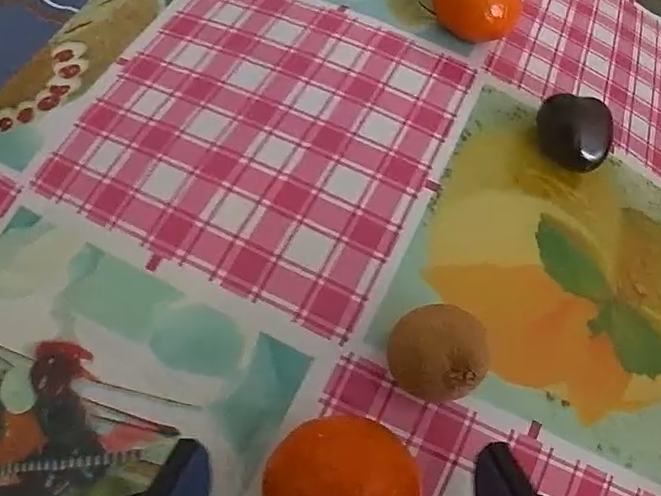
Q: Moving your eyes downward from the top of the picture, which do you hit first: the small brown fruit located at <435, 345> or the orange located at <339, 486>?
A: the small brown fruit
Q: If the screen darkens row by row starting at the bottom, which of the small brown fruit located at <435, 345> or the orange located at <339, 486> goes dark first?
A: the orange
